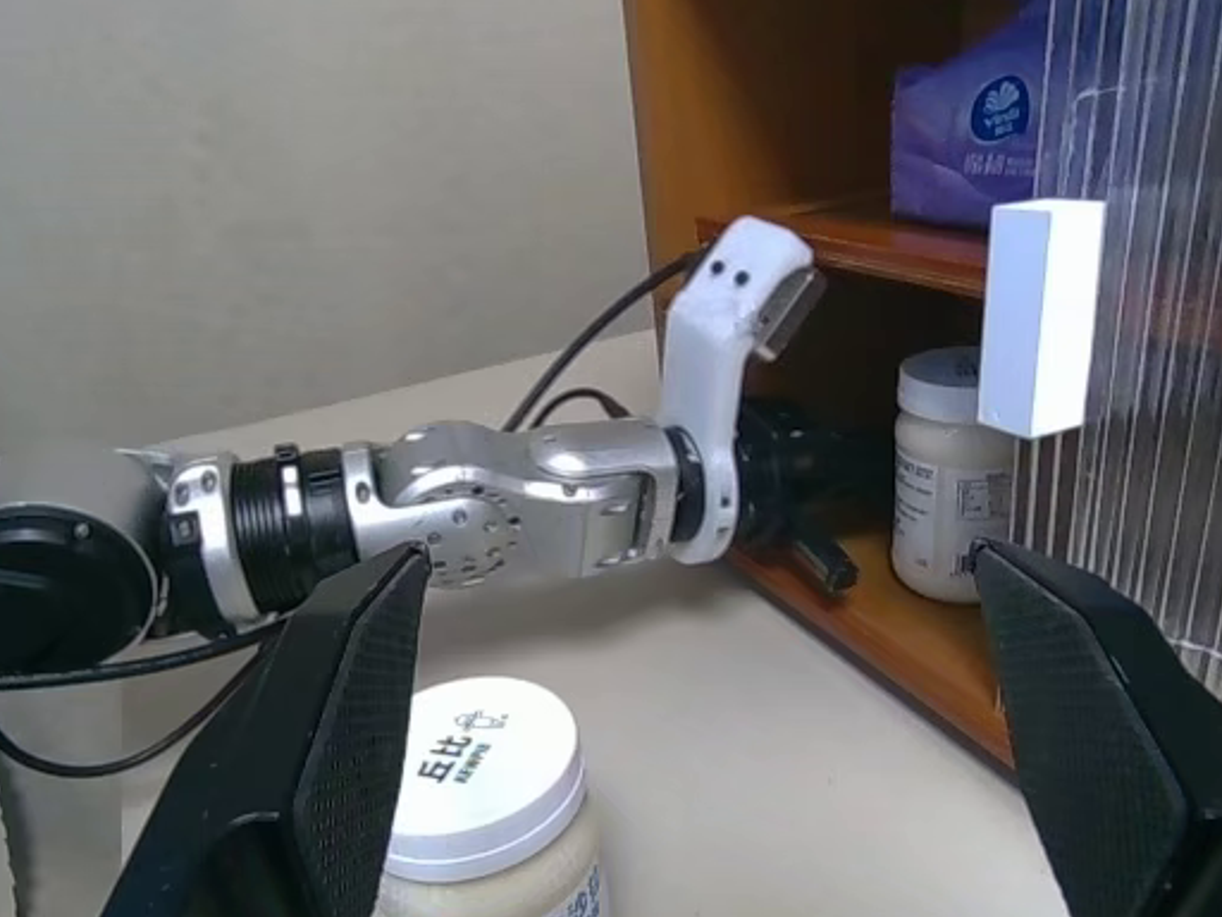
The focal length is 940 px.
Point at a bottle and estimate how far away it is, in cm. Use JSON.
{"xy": [953, 459], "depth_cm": 33.0}
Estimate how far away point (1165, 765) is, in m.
0.07
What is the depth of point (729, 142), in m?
0.39
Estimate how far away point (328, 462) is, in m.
0.33
